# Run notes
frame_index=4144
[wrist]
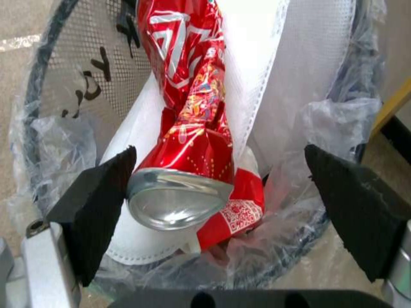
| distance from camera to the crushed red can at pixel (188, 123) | 4 inches. |
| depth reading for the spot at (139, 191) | 4 inches. |
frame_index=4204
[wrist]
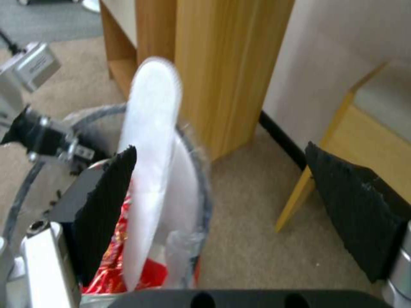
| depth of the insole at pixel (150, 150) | 10 inches. |
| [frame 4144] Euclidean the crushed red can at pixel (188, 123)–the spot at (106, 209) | 2 inches. |
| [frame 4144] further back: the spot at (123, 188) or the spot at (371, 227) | The spot at (123, 188). |
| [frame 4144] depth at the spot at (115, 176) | 4 inches. |
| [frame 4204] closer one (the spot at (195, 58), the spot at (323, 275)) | The spot at (195, 58). |
